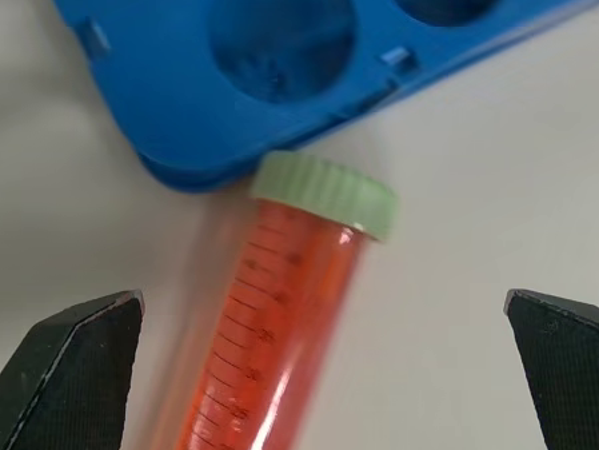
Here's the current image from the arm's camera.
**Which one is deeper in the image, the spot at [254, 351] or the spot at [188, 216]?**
the spot at [188, 216]

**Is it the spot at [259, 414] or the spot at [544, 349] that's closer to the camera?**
the spot at [544, 349]

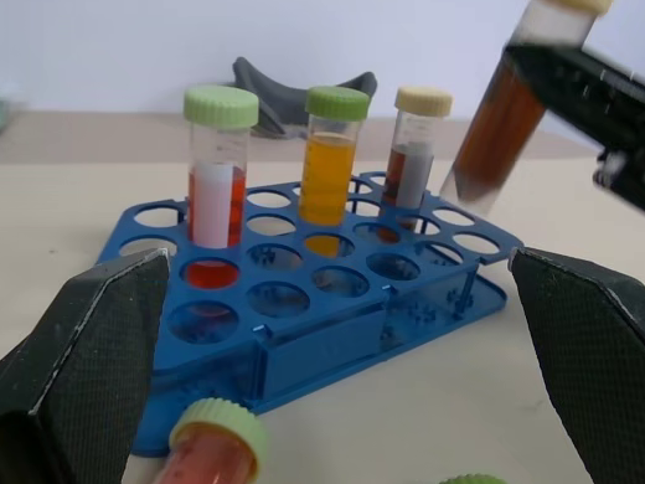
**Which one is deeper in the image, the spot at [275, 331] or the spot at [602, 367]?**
the spot at [275, 331]

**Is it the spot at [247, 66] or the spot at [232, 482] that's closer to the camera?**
the spot at [232, 482]

